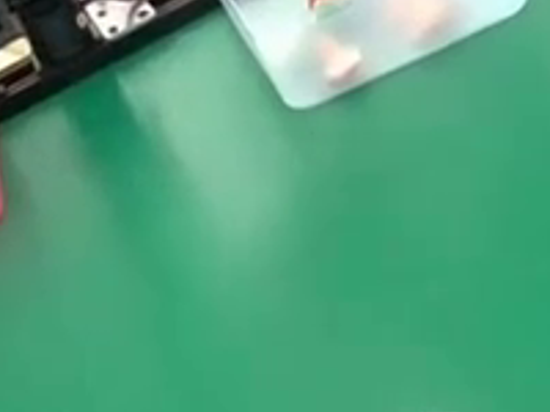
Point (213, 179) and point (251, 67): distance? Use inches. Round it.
6 in

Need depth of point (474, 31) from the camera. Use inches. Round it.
25 in

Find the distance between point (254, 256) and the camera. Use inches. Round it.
20 in

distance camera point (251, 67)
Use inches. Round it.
28 in

